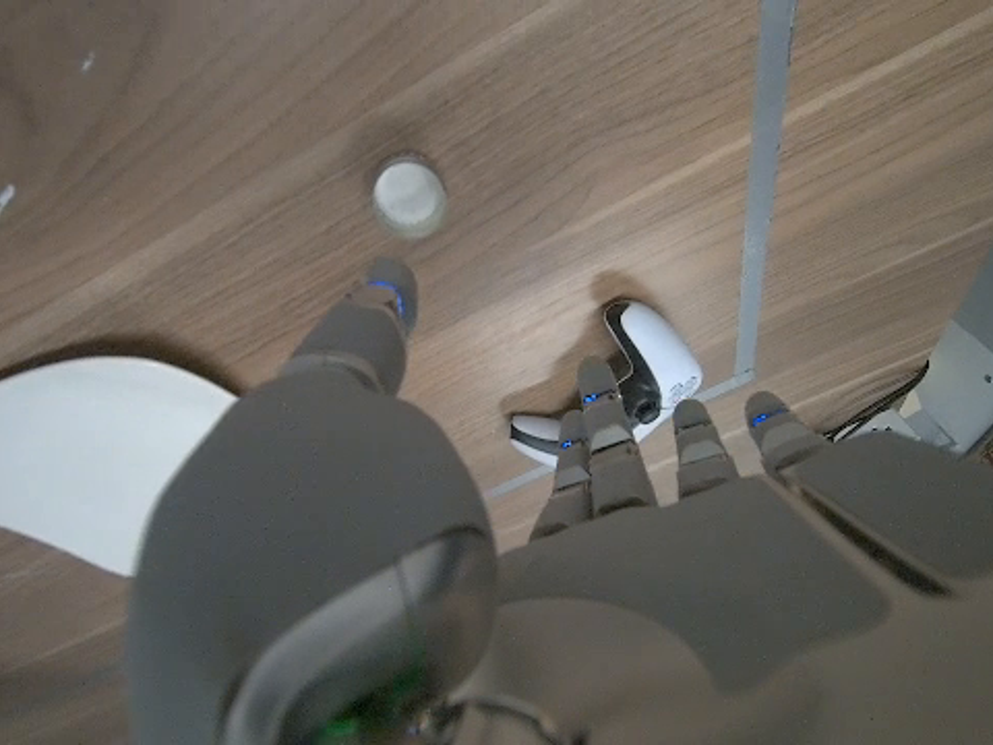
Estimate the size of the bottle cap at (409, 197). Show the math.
True span ~ 3.8 cm
Endpoints: (384, 223), (435, 172)
Apparent span = sqrt((435 - 384)**2 + (223 - 172)**2) = 72 px
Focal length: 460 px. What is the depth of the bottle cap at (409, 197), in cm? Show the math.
Depth = focal length * true span / apparent span = 460 * 3.8 / 72 = 24.3 cm
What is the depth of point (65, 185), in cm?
22.0
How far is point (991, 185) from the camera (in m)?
0.373
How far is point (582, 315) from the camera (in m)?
0.362
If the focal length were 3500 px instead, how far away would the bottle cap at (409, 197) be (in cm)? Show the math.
Depth = focal length * true span / apparent span = 3500 * 3.8 / 72 = 184.7 cm
